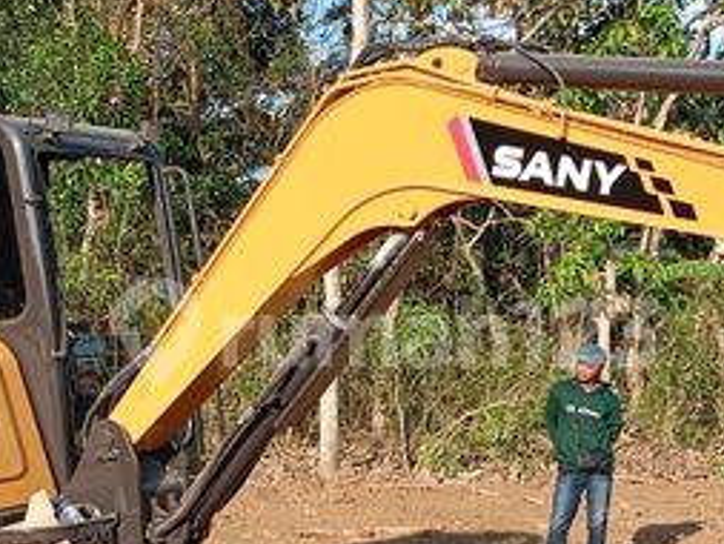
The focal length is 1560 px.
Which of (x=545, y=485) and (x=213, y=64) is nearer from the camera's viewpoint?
(x=545, y=485)

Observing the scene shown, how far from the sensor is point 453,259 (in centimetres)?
1649

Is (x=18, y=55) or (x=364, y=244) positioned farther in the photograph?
(x=18, y=55)

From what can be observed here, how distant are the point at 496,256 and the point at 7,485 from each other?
39.9 feet

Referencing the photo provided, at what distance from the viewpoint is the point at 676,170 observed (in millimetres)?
5091

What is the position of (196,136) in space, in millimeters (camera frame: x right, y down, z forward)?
(-1859, -1519, 17619)

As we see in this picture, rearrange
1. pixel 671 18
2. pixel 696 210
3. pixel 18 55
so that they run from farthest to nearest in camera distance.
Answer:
pixel 18 55
pixel 671 18
pixel 696 210

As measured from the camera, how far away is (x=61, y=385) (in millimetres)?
5936

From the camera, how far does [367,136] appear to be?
557cm

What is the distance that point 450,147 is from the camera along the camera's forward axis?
5.39 meters

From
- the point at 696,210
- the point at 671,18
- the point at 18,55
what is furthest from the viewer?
the point at 18,55

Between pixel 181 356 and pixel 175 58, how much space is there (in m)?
11.8

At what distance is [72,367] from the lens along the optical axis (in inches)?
239

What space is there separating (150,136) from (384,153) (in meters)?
1.53

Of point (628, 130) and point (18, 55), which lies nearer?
point (628, 130)

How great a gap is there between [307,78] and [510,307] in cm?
352

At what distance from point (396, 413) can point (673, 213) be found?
976 centimetres

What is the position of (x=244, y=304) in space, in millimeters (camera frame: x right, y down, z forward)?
(-436, 124, 5820)

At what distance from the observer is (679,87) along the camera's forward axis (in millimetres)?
5125

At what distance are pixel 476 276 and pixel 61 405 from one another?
10397 millimetres

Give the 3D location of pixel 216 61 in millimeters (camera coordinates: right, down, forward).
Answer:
(-1633, -2351, 17632)

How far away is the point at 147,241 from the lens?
12680mm

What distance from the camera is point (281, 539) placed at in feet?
38.2
